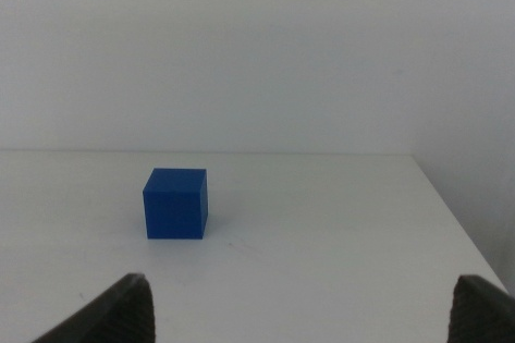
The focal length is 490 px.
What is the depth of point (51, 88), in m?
0.62
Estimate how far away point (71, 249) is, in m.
0.45
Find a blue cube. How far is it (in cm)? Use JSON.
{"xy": [175, 196], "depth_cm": 44.2}
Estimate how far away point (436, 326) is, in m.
0.36
